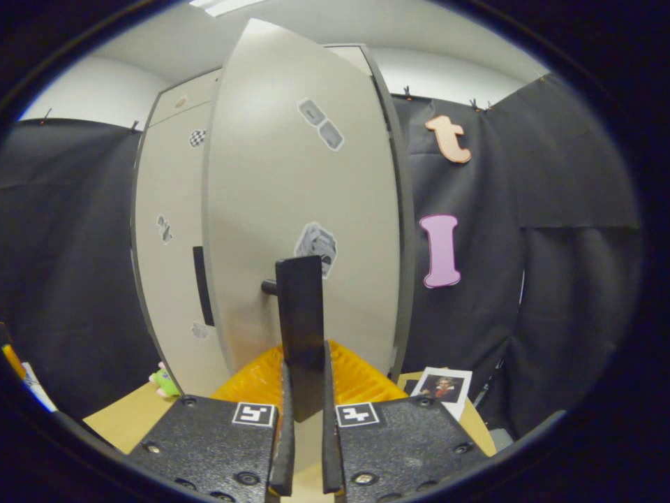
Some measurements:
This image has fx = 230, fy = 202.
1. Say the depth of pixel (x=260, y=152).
5.4 inches
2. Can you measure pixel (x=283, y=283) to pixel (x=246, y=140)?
4.6 inches
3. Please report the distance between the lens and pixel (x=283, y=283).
4.2 inches
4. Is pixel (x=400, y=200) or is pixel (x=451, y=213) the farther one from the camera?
pixel (x=451, y=213)
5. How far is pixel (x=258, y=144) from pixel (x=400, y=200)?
8.2 inches
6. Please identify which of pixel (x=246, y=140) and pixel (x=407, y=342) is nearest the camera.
pixel (x=246, y=140)
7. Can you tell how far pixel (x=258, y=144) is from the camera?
5.4 inches
